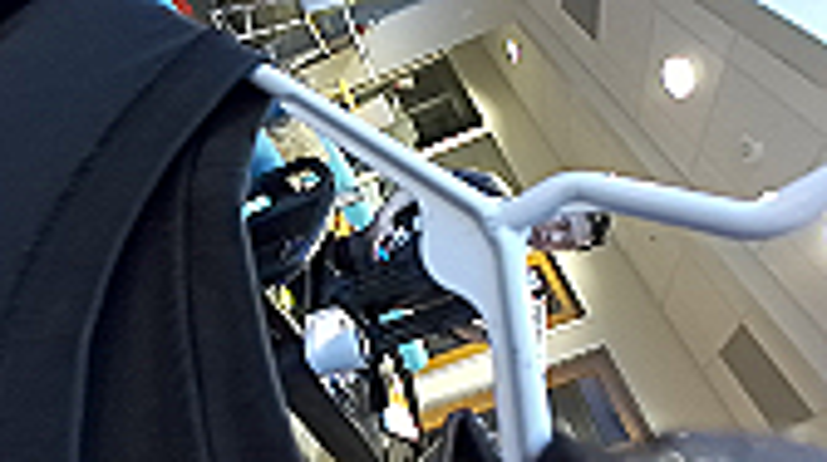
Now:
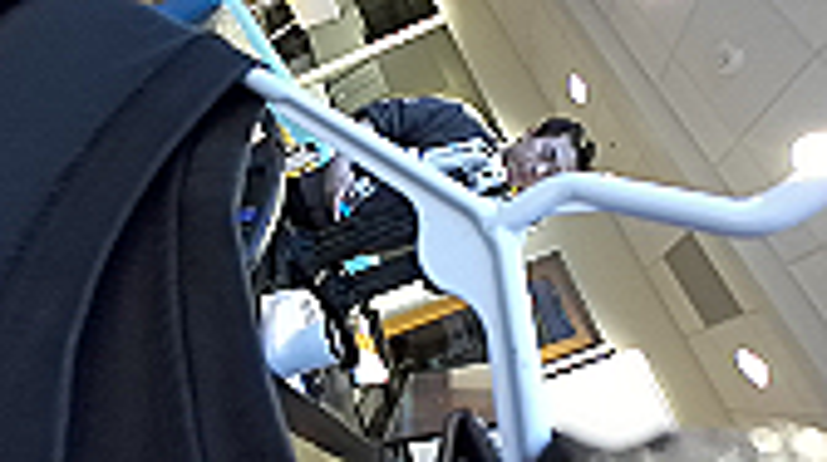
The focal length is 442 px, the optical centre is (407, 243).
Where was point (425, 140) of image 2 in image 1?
hidden
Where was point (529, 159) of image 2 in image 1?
[546, 228]
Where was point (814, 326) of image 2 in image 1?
out of view
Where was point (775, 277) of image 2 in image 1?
out of view
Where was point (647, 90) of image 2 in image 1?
[679, 184]
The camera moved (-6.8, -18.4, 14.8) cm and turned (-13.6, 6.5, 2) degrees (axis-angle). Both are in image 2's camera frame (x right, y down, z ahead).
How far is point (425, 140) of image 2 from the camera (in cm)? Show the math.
In image 1: hidden, so can't triangulate
Depth: about 125.6 cm
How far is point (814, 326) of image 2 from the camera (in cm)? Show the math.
In image 1: out of view, so can't triangulate
Depth: about 220.7 cm
